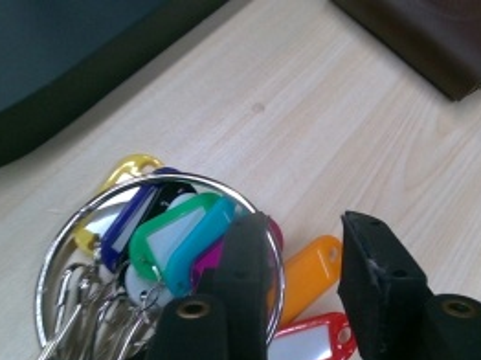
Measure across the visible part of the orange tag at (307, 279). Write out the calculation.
True size ≈ 1.8 cm
Endpoints: (290, 259), (320, 294)
Size in the image = √((320 - 290)² + (294 - 259)²) = 46 px
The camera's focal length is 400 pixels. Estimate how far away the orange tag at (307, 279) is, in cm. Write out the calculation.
Distance from the camera = focal length · true size / size in the image = 400 · 1.8 / 46 = 15.7 cm
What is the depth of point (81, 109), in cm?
16.4
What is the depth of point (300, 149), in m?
0.188
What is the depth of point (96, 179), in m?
0.160
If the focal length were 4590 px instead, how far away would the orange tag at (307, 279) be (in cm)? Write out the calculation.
Distance from the camera = focal length · true size / size in the image = 4590 · 1.8 / 46 = 179.6 cm
